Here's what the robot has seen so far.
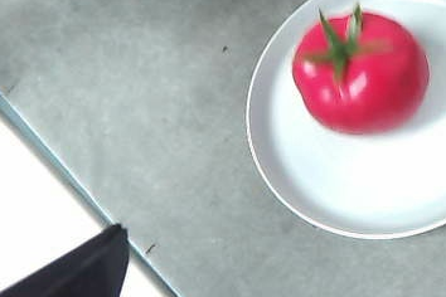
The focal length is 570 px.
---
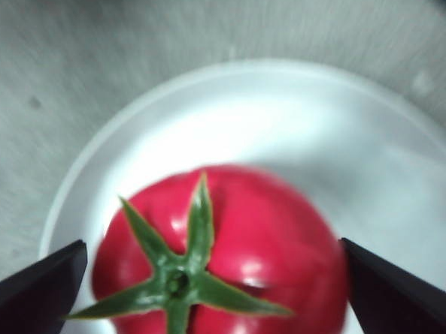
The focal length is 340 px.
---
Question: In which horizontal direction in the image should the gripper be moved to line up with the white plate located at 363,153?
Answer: Right

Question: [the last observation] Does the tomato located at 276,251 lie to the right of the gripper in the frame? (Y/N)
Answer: Y

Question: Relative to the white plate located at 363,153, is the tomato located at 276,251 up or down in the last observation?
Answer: Down

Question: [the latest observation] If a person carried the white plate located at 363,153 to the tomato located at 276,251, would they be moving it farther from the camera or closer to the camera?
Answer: Closer

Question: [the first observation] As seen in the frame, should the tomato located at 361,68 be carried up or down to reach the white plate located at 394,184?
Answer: Down

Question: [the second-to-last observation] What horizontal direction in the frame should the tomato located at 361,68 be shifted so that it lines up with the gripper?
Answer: Left

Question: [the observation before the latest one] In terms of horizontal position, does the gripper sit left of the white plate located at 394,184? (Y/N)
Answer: Y

